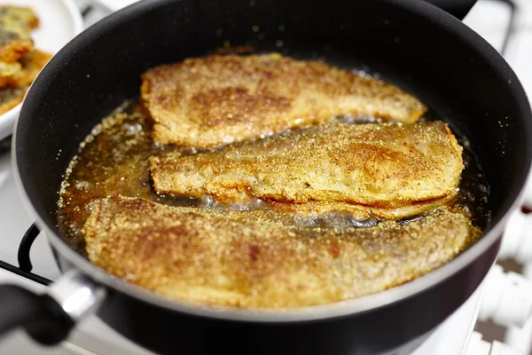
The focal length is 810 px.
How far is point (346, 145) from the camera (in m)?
0.478
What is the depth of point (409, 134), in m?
0.482
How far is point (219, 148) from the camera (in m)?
0.502
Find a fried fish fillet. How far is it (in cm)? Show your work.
Position in the image: (262, 254)
Edge pixels: (87, 248), (467, 246)
Span in the image = √((467 - 87)² + (248 - 246)²) = 380 px
Actual span ≈ 19.0 cm
Depth = focal length × actual span / span in the image = 810 × 19.0 / 380 = 40.5 cm
